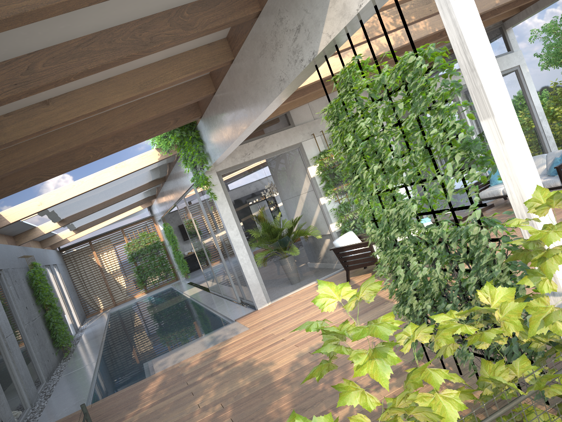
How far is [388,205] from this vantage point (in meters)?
3.68

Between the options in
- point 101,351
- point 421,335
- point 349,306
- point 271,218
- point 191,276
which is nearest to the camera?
point 349,306

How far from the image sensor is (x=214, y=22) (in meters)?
4.23

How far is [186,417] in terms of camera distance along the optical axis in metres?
5.11

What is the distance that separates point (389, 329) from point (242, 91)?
4.50 meters

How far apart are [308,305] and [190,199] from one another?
15.3 ft

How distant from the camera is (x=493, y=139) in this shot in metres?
2.53

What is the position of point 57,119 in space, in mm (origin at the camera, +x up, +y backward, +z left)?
(904, -4813, 2206)

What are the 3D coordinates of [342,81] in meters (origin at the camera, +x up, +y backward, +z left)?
(0.96, -3.63, -0.46)

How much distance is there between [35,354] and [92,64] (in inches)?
318

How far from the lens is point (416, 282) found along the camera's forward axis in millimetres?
3588

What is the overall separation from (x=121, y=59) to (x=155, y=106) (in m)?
2.28

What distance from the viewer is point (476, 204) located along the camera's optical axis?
2756mm

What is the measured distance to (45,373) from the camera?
32.6 ft

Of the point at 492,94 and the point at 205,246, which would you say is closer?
the point at 492,94

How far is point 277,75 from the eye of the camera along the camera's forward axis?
4.51 meters

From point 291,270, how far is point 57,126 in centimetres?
543

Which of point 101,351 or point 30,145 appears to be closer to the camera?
point 30,145

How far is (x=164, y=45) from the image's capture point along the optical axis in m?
4.12

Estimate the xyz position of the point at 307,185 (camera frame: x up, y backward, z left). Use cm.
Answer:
(49, -957, -52)

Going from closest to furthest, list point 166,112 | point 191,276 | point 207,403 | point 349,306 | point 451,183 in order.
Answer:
point 349,306, point 451,183, point 207,403, point 166,112, point 191,276

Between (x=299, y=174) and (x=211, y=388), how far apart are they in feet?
16.1

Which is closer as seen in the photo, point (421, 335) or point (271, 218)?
point (421, 335)
